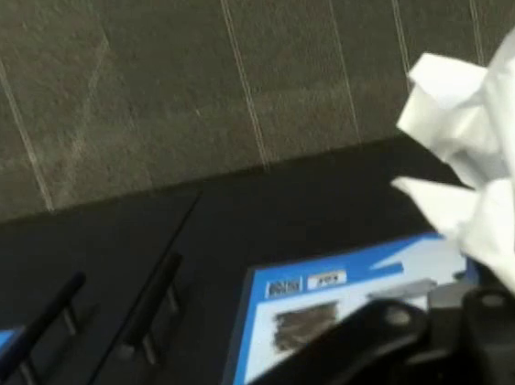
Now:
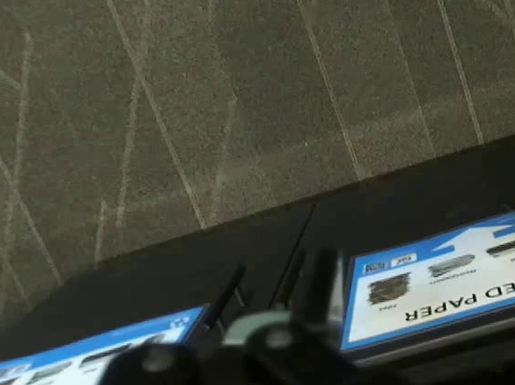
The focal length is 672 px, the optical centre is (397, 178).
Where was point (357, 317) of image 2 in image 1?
[254, 370]
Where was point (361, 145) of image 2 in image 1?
[269, 120]
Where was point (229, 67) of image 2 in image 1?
[101, 1]
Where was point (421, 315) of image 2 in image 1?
hidden
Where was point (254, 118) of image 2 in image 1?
[130, 72]
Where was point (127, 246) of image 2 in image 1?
out of view
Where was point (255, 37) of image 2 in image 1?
out of view
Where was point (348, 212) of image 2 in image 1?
[247, 204]
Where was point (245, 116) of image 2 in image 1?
[118, 69]
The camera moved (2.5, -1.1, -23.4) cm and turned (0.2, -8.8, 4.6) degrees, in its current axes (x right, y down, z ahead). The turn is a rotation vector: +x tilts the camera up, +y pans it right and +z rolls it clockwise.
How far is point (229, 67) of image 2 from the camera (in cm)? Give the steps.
Same point in image 1: (101, 1)
Lens distortion: small
Without the rotation = (101, 1) rotated by (-0.2, 8.8, -4.6) degrees = (205, 32)
Shift in y = 32 - 67 = -35 px
Pixels from centre = 32 - 178 = -146 px
Depth = (focal length × move down - pixels from centre × move ahead) / shift = (672 × (-1.1) - (-146) × (-23.4)) / (-35) = (-739.2 - 3416.4) / (-35) = -4155.6 / (-35) = 118.7 cm
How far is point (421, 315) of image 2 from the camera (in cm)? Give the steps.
Same point in image 1: hidden, so can't triangulate
Estimated depth ≈ 60.6 cm
